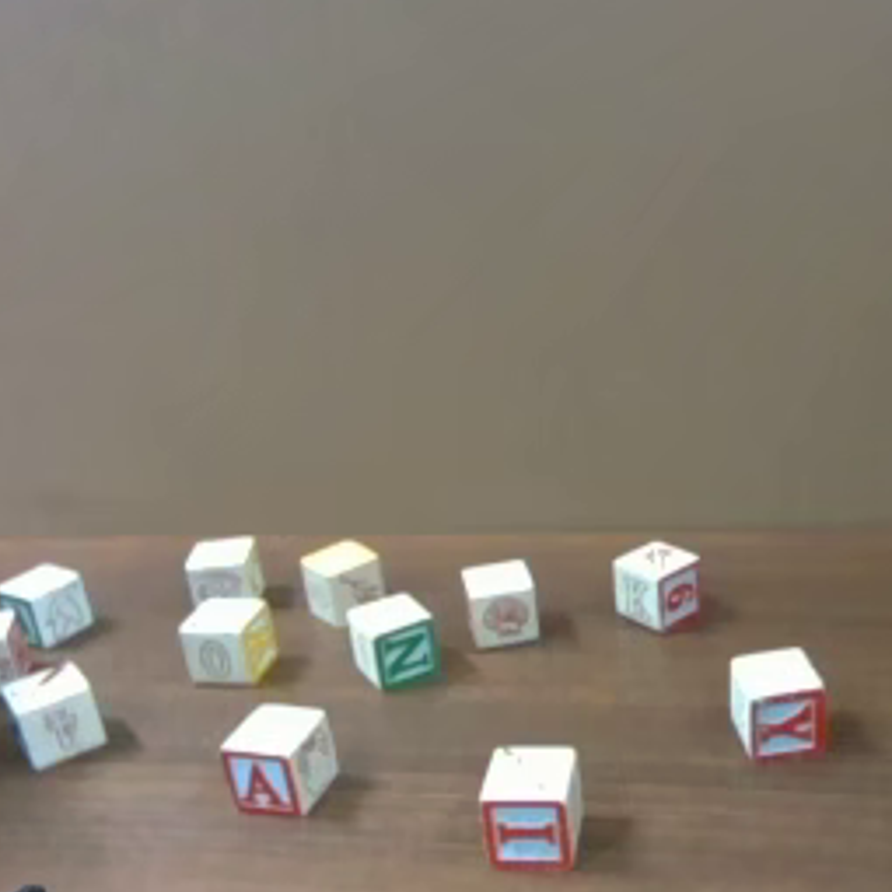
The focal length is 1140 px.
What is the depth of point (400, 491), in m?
0.65
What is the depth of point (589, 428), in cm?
61.4
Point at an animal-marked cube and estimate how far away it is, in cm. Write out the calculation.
Position in the image: (533, 781)
Edge pixels: (531, 746), (531, 869)
Size in pixels = 869 − 746 = 123 px
True size ≈ 4.1 cm
Distance from the camera = focal length × true size / size in pixels = 1140 × 4.1 / 123 = 38.0 cm
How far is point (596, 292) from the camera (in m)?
0.58
